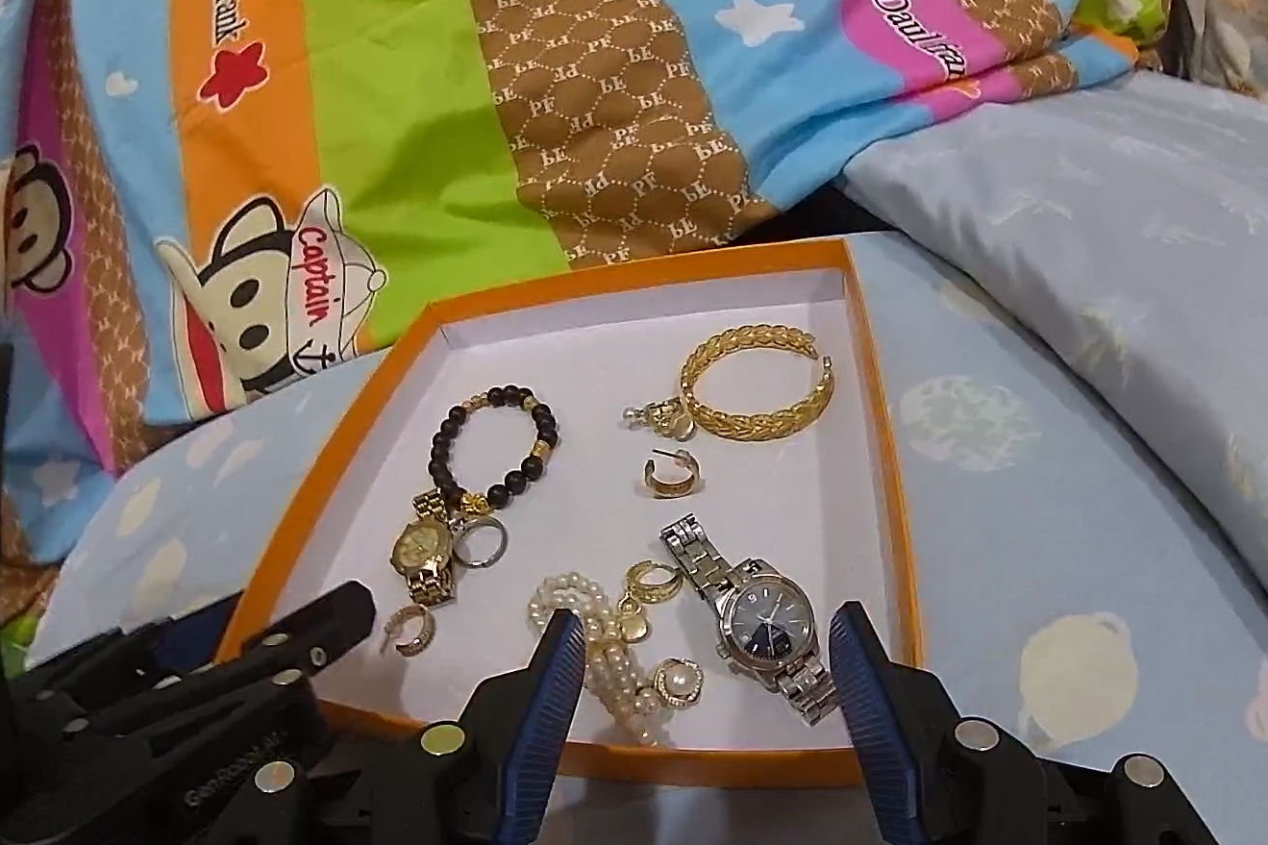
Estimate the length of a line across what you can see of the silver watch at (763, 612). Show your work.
Physical span ≈ 2.4 cm
Edges: (718, 636), (803, 591)
Span in pixels = √((803 - 718)² + (636 - 591)²) = 96 px
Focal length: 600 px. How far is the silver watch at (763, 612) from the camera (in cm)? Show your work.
Depth = focal length × physical span / span in pixels = 600 × 2.4 / 96 = 15.0 cm
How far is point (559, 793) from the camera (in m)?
0.129
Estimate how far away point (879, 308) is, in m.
0.251
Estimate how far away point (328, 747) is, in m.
0.101
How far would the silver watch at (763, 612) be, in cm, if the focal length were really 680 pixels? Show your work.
Depth = focal length × physical span / span in pixels = 680 × 2.4 / 96 = 17.0 cm
